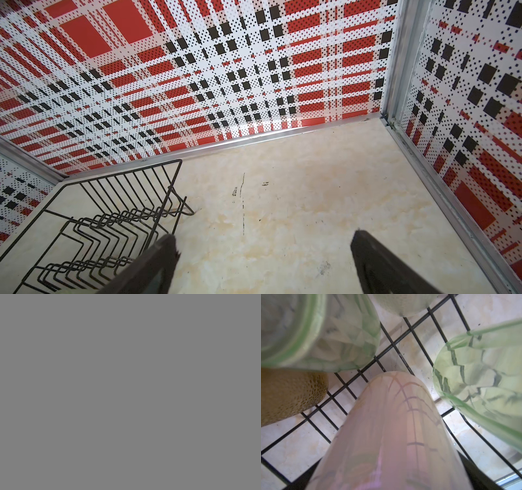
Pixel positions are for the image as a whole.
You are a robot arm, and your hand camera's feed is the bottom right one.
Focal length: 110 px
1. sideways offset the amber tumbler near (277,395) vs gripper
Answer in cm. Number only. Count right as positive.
-9.0
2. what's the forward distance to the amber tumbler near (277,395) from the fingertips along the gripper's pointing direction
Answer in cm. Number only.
1.5
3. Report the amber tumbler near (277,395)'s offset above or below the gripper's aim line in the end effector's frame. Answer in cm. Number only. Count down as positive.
-4.6
